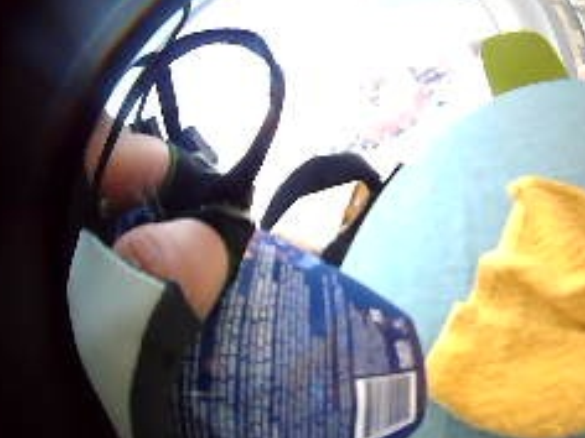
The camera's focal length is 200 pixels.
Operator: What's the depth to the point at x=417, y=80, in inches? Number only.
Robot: 103.9
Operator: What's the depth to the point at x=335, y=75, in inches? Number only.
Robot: 110.0
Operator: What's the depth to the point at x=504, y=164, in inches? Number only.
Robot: 5.5
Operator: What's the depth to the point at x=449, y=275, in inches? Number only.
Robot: 5.6
